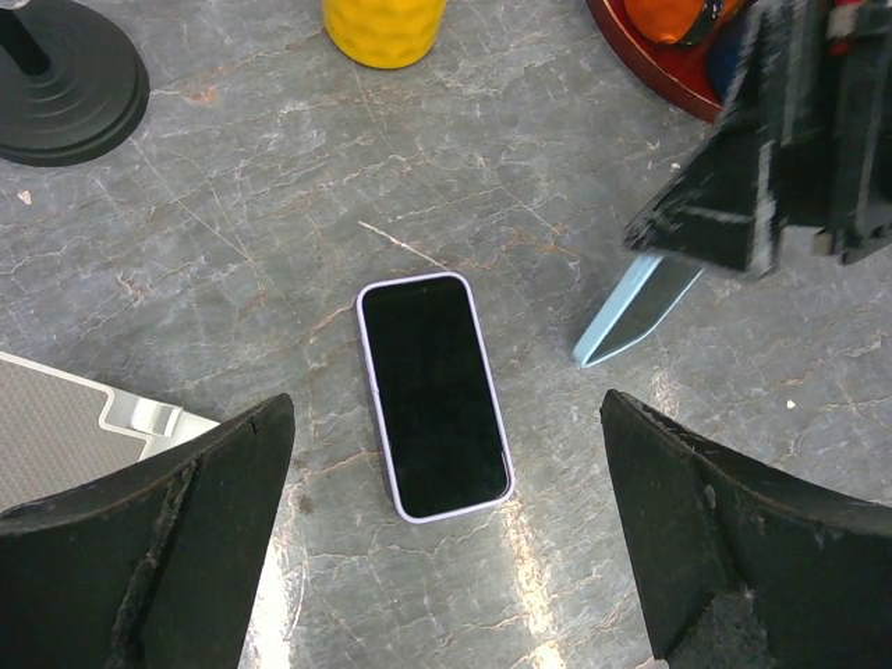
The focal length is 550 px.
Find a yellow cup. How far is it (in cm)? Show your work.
Pixel: (382, 34)
Opposite edges: (329, 34), (435, 34)
Span in the image = 435 - 329 = 106 px
True span ~ 7.5 cm
Distance from the camera = focal length * true span / span in the image = 550 * 7.5 / 106 = 38.9 cm
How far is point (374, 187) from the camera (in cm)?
37.6
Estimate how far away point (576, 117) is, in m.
0.423
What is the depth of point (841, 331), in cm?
43.1
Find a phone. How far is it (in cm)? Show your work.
Pixel: (443, 445)
Opposite edges: (410, 277), (459, 514)
Span in the image = sqrt((459 - 410)**2 + (514 - 277)**2) = 242 px
True span ~ 15.0 cm
Distance from the camera = focal length * true span / span in the image = 550 * 15.0 / 242 = 34.1 cm
